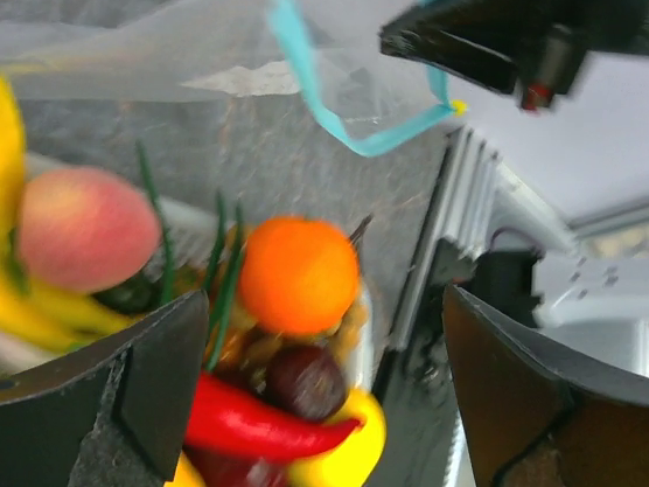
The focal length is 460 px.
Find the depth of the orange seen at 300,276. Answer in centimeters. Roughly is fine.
Looking through the camera, the orange seen at 300,276 is about 26 centimeters away.
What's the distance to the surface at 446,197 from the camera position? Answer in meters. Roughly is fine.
The distance from the camera to the surface at 446,197 is 0.65 meters.
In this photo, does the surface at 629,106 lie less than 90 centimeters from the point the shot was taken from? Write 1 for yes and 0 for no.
1
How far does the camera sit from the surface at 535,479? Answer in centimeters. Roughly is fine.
The distance between the lens and the surface at 535,479 is 8 centimeters.
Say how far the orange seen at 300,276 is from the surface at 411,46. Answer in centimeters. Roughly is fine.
Measured in 3D, the distance from the orange seen at 300,276 to the surface at 411,46 is 14 centimeters.
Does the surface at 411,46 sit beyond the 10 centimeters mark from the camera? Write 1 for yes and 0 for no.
1
